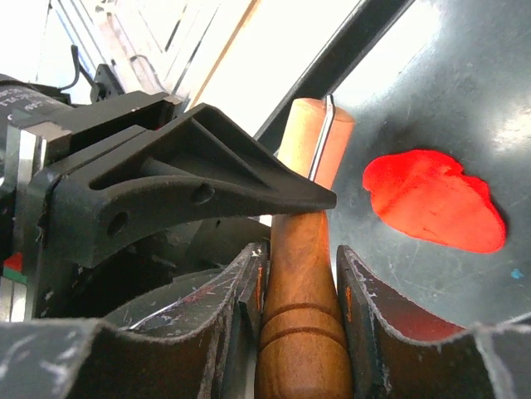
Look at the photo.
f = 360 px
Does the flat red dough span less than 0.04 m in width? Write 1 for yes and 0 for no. 0
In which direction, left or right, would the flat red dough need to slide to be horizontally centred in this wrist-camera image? left
